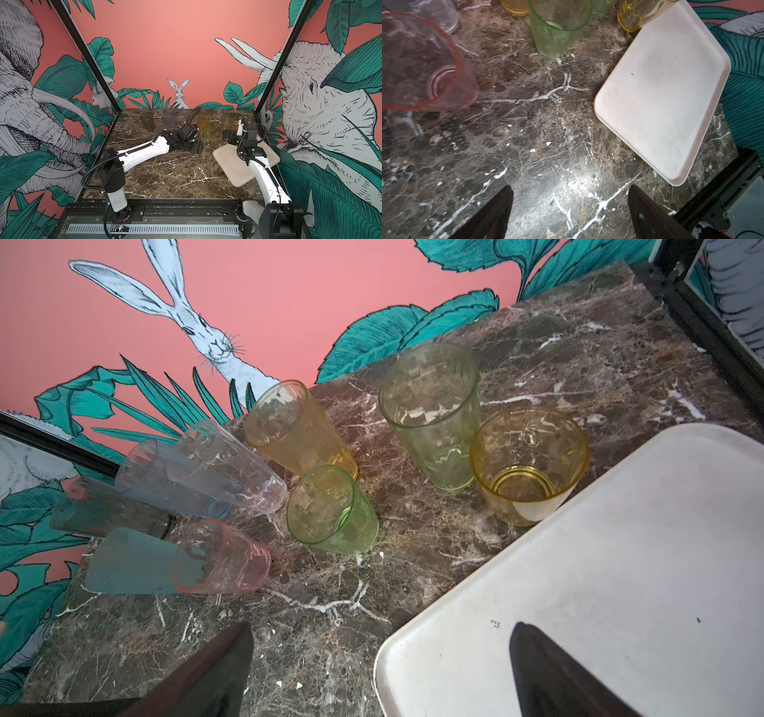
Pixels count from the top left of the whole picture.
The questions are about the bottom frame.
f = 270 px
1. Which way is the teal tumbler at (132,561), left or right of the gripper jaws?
left
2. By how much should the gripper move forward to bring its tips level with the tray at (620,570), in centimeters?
11.2 cm
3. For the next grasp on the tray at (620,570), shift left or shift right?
right
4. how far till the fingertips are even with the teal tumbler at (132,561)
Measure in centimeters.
21.4 cm
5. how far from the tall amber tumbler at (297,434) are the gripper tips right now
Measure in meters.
0.220 m
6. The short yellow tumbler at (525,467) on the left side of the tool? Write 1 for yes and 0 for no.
0
